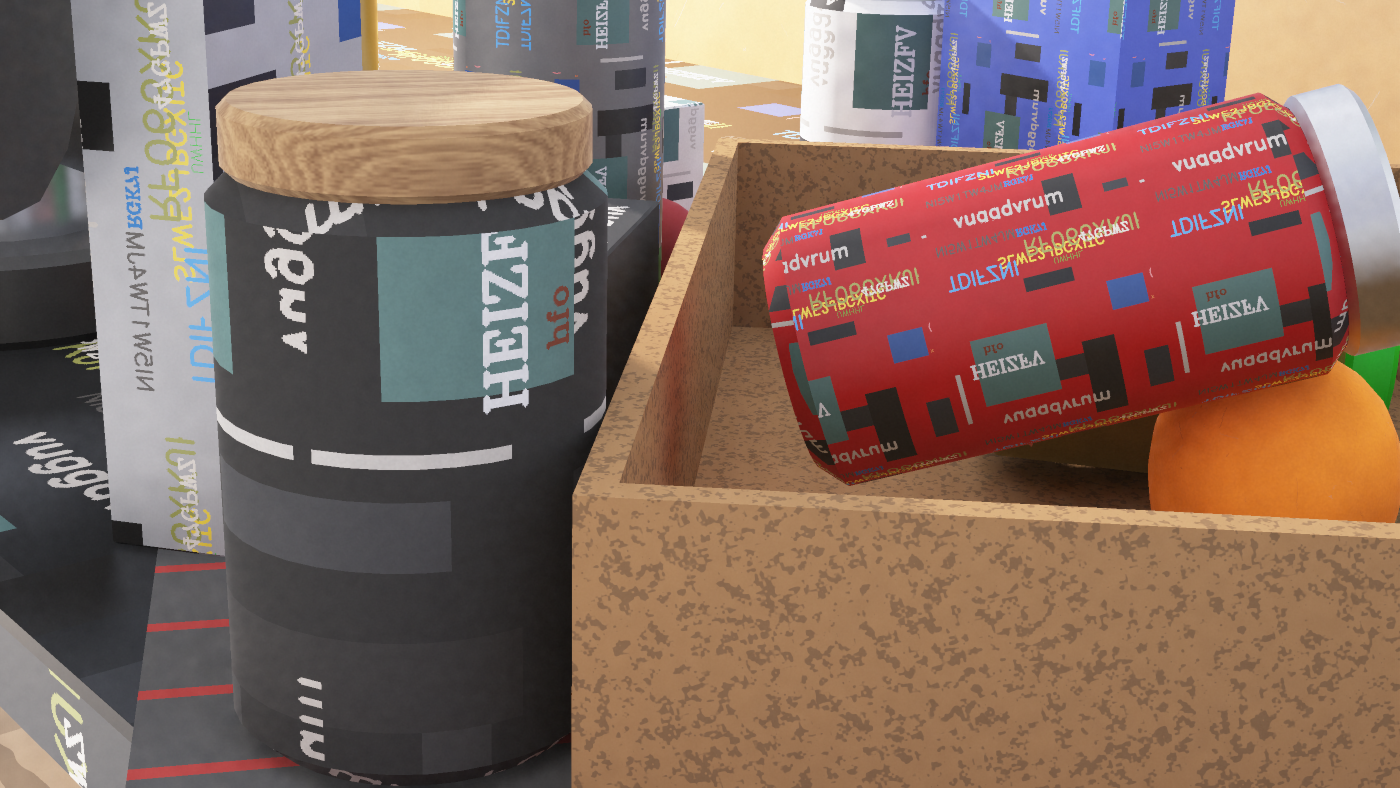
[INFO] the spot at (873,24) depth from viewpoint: 774 millimeters
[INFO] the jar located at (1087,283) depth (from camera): 422 millimeters
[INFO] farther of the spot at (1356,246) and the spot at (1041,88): the spot at (1041,88)
